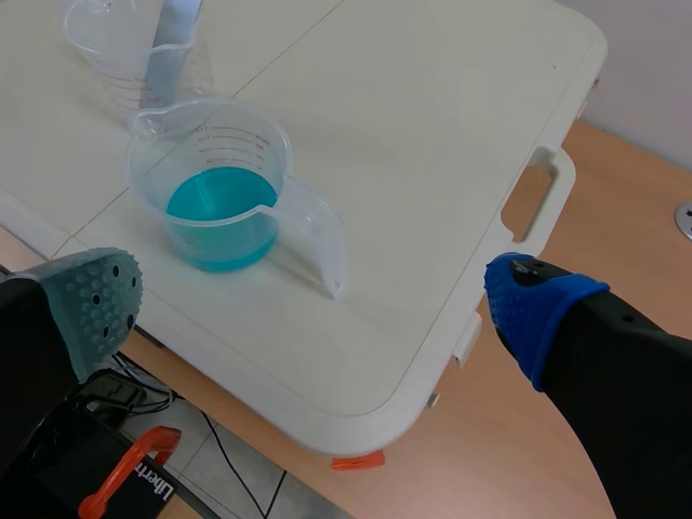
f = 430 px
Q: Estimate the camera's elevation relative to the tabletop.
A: About 0.291 m
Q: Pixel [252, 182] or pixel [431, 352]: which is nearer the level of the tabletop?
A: Pixel [431, 352]
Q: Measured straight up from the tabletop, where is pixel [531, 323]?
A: About 0.205 m
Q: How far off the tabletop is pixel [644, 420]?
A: About 0.225 m
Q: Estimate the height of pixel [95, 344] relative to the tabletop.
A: About 0.192 m
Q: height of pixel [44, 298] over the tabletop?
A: About 0.210 m
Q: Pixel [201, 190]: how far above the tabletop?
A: About 0.026 m
